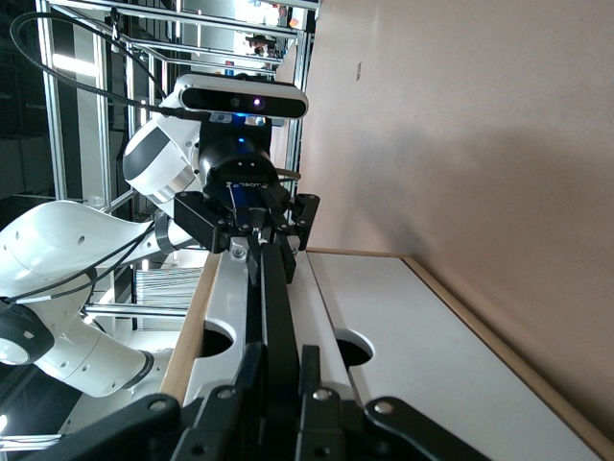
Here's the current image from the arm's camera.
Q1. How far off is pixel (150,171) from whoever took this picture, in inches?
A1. 15.3 inches.

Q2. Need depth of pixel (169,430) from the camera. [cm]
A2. Close to 10.5 centimeters.

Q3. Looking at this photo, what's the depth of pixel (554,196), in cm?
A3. Roughly 20.7 centimeters from the viewpoint.

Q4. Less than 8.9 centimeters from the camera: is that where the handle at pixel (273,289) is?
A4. no

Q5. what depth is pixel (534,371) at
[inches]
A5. Pixel (534,371) sits about 8.1 inches away.

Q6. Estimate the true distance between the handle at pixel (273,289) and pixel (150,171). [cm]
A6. Roughly 26.3 centimeters in a straight line.

